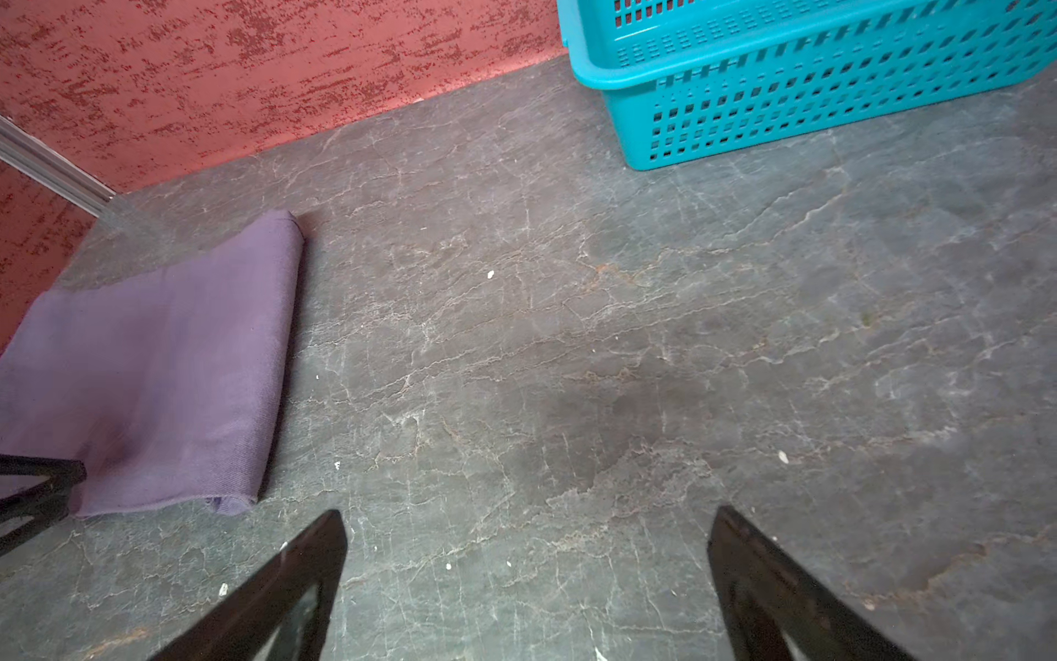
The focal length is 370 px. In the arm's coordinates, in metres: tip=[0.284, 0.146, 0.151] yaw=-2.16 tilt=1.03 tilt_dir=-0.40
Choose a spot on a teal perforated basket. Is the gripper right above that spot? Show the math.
Teal perforated basket: pixel (717, 76)
Going straight down, the gripper lands at: (598, 550)
Offset right in the picture ≈ 0.111 m
Offset up in the picture ≈ 0.244 m
Picture right, in the arm's axes = (cos(yaw), sin(yaw)) = (cos(-2.16), sin(-2.16)) = (-0.556, -0.831)
Picture up, in the arm's axes = (-sin(yaw), cos(yaw)) = (0.831, -0.556)
Move = offset right * picture right + offset up * picture up = 0.111 * (-0.556, -0.831) + 0.244 * (0.831, -0.556) = (0.141, -0.228) m
Target = tip + move = (0.284, 0.146) + (0.141, -0.228) = (0.425, -0.082) m
Length of the move = sqrt(0.141^2 + (-0.228)^2) = 0.268 m
Lined up (within 0.02 m)? 0.268 >= 0.02, so no
